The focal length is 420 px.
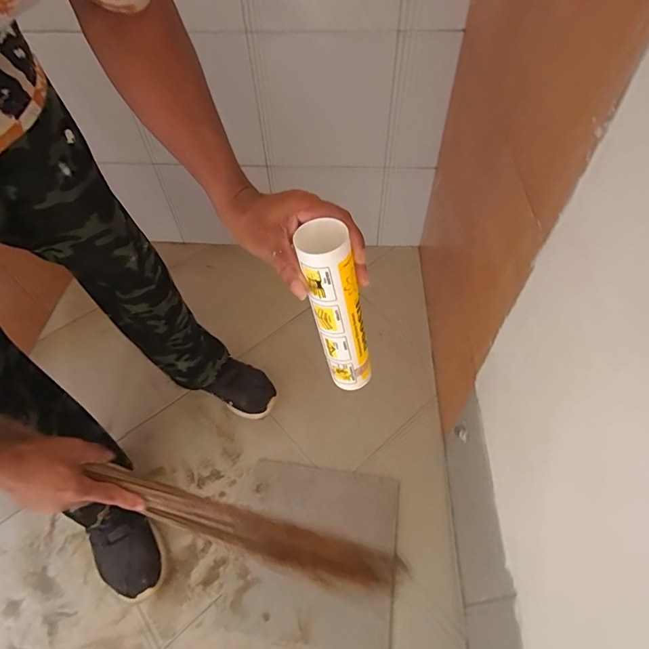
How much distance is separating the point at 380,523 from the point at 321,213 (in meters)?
0.712

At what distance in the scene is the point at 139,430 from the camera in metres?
1.033

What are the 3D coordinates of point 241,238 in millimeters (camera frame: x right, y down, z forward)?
(-85, -87, 429)

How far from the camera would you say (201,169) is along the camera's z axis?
0.429 m

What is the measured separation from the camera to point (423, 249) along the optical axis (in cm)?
134.5

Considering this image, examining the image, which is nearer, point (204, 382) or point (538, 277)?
point (538, 277)

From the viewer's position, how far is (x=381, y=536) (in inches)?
33.56

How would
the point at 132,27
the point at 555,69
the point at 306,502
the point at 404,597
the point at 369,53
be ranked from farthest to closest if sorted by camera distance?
the point at 369,53 > the point at 306,502 > the point at 404,597 > the point at 555,69 > the point at 132,27

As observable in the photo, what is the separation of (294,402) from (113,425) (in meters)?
0.454

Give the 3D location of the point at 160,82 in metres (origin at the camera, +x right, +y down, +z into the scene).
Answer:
(-0.162, -0.238, 0.414)

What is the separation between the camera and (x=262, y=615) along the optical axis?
79.0 centimetres

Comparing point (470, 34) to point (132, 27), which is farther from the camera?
point (470, 34)

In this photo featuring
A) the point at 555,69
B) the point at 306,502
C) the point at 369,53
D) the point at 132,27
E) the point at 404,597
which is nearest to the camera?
the point at 132,27

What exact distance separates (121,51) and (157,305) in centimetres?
46.1

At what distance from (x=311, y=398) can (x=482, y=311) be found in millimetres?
528

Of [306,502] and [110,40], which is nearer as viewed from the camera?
[110,40]

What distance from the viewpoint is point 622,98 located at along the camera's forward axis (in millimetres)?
348

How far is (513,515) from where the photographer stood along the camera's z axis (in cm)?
55.4

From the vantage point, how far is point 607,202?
38.0 cm

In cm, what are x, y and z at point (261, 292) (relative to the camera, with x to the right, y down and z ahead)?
(-20.1, -10.3, 135.2)

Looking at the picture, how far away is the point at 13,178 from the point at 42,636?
83.2cm

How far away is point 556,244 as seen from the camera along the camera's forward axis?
0.456m

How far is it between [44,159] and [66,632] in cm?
84.9
